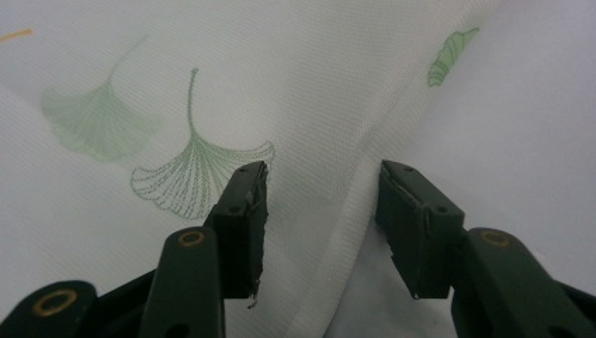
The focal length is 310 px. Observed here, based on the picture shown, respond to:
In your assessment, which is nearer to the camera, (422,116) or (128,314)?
(128,314)

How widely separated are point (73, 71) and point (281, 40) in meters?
0.12

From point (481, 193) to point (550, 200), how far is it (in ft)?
0.10

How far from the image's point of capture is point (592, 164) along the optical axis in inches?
5.28

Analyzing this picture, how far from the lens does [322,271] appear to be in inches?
4.60

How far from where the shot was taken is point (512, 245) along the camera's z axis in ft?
0.22

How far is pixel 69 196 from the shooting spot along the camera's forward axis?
0.15m

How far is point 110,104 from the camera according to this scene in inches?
6.29

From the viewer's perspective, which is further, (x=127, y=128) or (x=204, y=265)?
(x=127, y=128)

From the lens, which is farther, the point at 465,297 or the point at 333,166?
the point at 333,166

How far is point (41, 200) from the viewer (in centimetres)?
14.2

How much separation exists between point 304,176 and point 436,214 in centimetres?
7.3

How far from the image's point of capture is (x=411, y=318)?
109mm

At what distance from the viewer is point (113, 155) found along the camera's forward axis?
15.2 centimetres

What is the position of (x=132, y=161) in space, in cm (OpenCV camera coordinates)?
(-7.9, -0.4, 14.7)

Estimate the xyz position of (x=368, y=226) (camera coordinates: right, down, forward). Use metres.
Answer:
(0.029, 0.023, 0.123)

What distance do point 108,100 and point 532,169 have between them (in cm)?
20.8

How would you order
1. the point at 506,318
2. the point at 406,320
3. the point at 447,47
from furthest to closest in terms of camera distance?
the point at 447,47 > the point at 406,320 > the point at 506,318

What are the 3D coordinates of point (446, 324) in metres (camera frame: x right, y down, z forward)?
(0.047, 0.049, 0.096)

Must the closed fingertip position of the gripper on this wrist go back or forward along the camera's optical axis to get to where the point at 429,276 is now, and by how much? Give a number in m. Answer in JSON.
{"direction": "back", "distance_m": 0.037}

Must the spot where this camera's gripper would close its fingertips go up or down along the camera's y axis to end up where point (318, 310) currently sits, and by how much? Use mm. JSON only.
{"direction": "down", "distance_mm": 44}

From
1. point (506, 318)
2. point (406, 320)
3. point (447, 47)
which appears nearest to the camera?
point (506, 318)

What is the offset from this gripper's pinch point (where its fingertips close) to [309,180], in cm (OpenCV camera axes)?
(-0.3, -0.1, 2.4)

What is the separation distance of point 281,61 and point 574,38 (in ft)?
0.49

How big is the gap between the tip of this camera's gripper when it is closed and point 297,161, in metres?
0.03

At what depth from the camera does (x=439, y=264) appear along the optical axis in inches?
2.94

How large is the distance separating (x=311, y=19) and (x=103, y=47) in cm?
11.8
